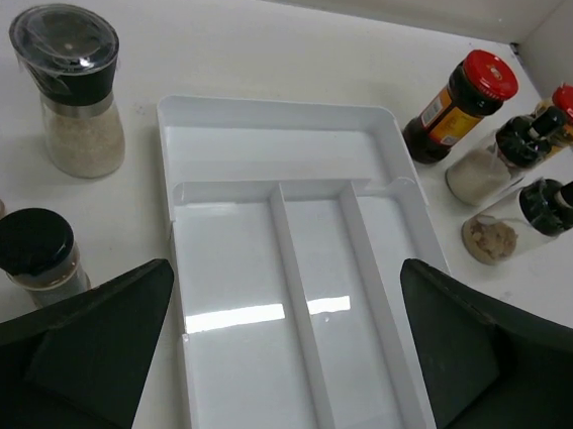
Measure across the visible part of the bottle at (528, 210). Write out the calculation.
Actual size ≈ 6.1 cm
Edges: (518, 190), (545, 242)
Size in pixels = √((545 - 518)² + (242 - 190)²) = 59 px
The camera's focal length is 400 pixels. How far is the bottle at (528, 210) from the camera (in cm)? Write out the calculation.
Depth = focal length · actual size / size in pixels = 400 · 6.1 / 59 = 41.4 cm
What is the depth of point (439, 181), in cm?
50.9
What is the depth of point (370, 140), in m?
0.494
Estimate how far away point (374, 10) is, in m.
0.642
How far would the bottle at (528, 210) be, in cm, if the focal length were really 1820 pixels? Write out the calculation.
Depth = focal length · actual size / size in pixels = 1820 · 6.1 / 59 = 188.2 cm
